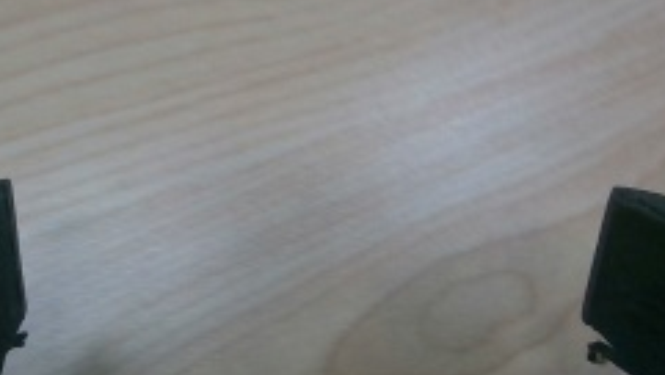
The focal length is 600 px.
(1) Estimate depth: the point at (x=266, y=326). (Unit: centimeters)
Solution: 11 cm
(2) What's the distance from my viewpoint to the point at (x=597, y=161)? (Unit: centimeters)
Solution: 14 cm
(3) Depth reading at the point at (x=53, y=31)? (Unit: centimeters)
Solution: 14 cm
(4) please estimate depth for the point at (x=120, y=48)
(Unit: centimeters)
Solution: 14 cm
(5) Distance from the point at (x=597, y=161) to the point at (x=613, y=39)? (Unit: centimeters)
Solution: 4 cm
